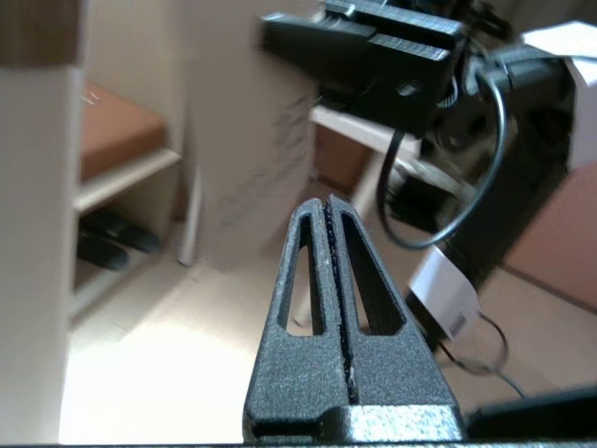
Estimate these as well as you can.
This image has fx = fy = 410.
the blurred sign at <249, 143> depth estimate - 0.153 meters
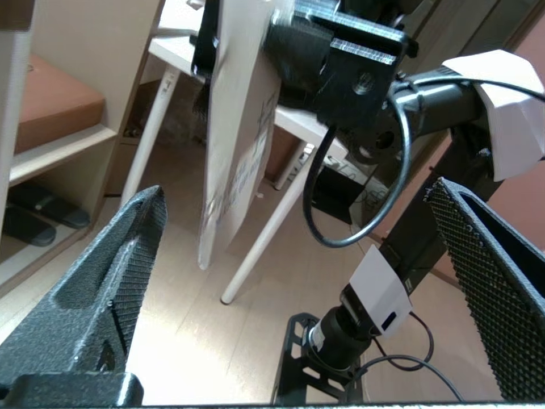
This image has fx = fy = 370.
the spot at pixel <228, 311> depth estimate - 1.336 meters
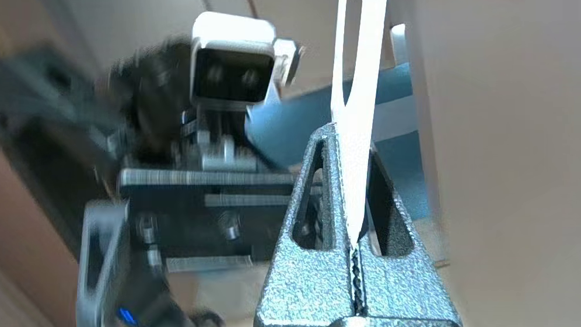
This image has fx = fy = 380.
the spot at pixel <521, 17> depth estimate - 0.382 meters
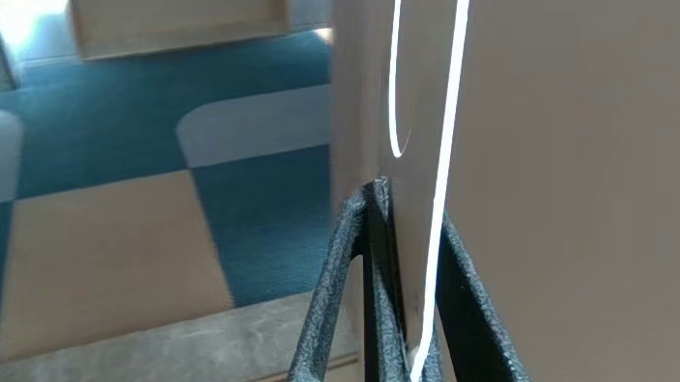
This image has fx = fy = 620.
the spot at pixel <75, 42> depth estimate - 2.724 meters
